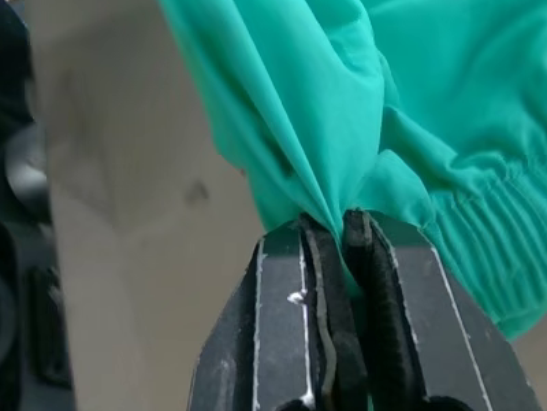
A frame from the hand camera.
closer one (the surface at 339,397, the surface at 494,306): The surface at 339,397.
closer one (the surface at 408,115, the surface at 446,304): The surface at 446,304.
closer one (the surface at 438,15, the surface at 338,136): The surface at 338,136.
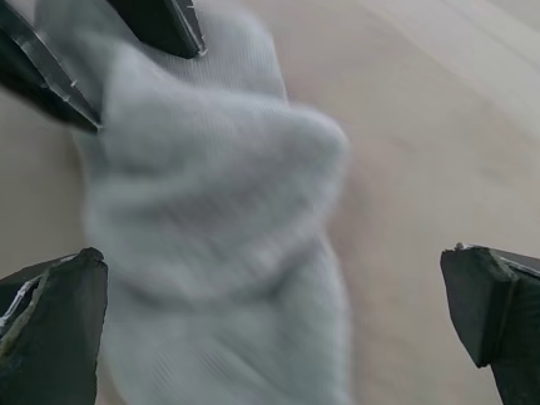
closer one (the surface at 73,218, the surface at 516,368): The surface at 516,368.
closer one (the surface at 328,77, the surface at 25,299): The surface at 25,299.
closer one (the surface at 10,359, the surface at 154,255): The surface at 10,359.
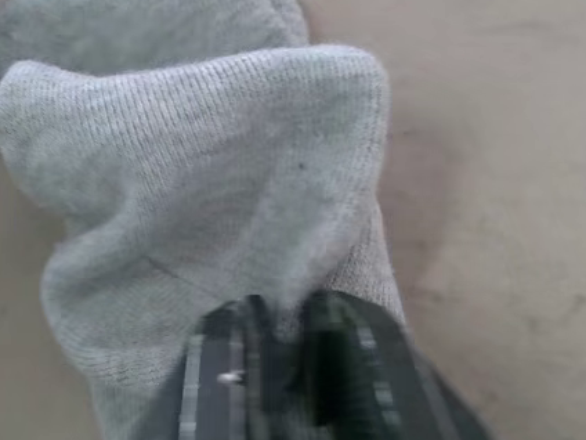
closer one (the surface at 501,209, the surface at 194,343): The surface at 194,343.
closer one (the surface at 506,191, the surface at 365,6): The surface at 506,191.
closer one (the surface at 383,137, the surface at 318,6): The surface at 383,137.
